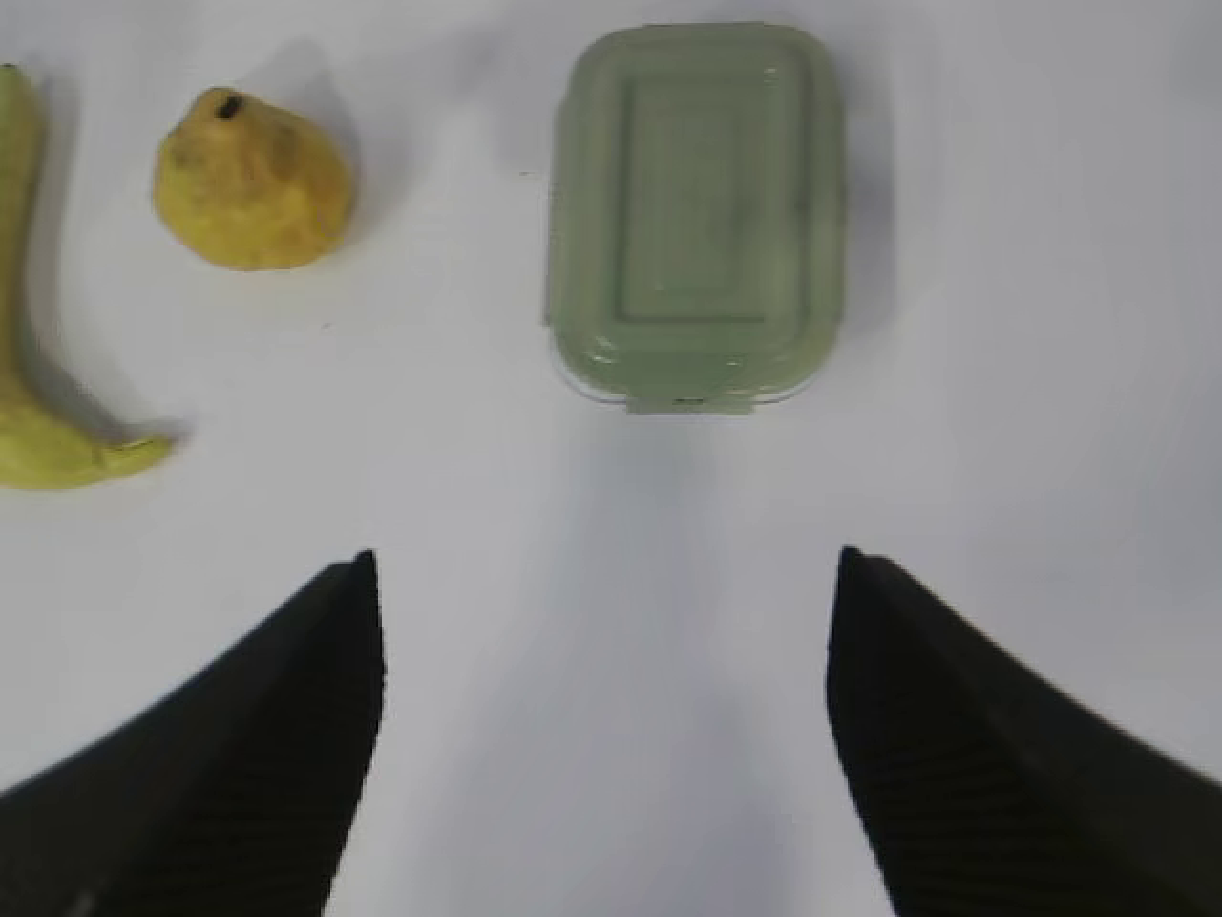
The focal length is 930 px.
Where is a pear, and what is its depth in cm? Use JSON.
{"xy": [254, 182], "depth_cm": 34.5}
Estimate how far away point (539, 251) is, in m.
0.399
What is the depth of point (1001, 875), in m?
0.075
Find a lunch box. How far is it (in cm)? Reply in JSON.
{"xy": [692, 213], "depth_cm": 33.5}
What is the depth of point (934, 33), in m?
0.406
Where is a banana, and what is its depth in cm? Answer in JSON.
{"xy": [27, 446], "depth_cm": 36.3}
